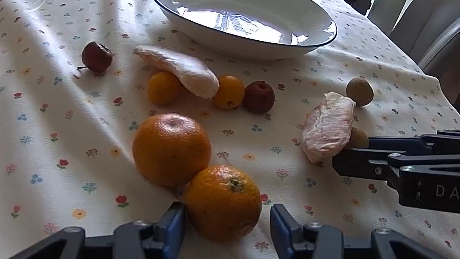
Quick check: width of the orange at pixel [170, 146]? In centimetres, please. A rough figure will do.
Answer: ~4 cm
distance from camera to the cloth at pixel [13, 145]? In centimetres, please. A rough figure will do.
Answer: ~17 cm
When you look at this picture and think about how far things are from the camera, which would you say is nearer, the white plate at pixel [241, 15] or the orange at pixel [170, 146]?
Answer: the orange
